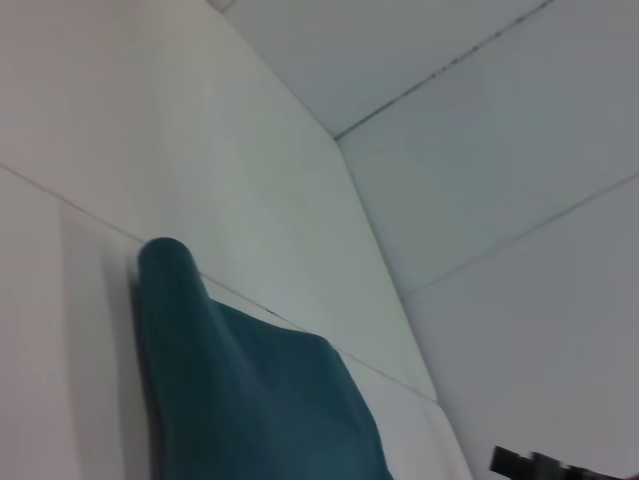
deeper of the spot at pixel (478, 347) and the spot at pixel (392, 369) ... The spot at pixel (478, 347).
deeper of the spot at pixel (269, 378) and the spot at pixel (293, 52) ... The spot at pixel (293, 52).
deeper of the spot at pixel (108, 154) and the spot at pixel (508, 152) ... The spot at pixel (508, 152).
